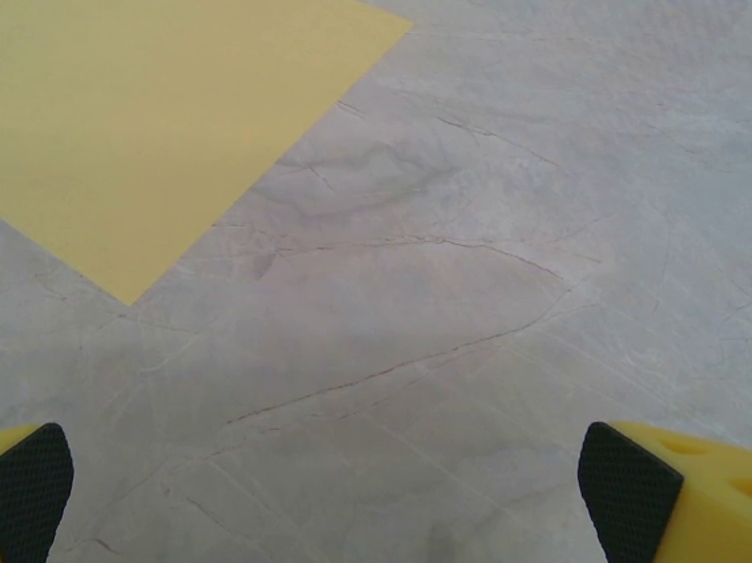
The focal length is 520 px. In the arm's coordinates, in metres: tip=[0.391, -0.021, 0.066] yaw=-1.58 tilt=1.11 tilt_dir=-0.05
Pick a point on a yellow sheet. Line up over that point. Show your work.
Yellow sheet: at (108, 85)
Spot straight below the gripper: (308, 512)
Offset right in the image ≈ -0.086 m
Offset up in the image ≈ 0.164 m
Image right, in the arm's axes = (cos(yaw), sin(yaw)) = (cos(-1.58), sin(-1.58)) = (-0.009, -1.000)
Image up, in the arm's axes = (-sin(yaw), cos(yaw)) = (1.000, -0.009)
Move = offset right × image right + offset up × image up = -0.086 × (-0.009, -1.000) + 0.164 × (1.000, -0.009) = (0.165, 0.085) m
Target = tip + move = (0.391, -0.021) + (0.165, 0.085) = (0.556, 0.064) m
Distance to move = √(0.165² + 0.085²) = 0.186 m
Lined up before moving (within 0.02 m)? 0.186 ≥ 0.02, so no
